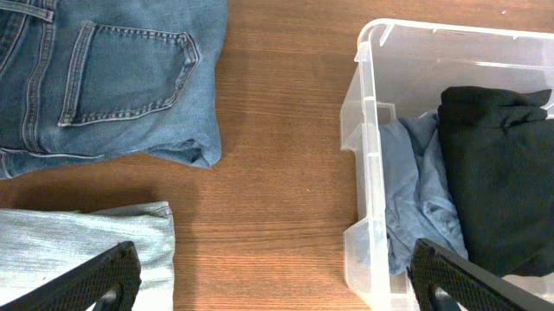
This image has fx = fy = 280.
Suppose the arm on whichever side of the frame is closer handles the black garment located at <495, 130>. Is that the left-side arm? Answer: No.
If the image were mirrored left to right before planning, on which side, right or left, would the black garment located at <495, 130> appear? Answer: Left.
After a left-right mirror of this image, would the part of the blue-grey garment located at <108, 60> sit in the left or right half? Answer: Right.
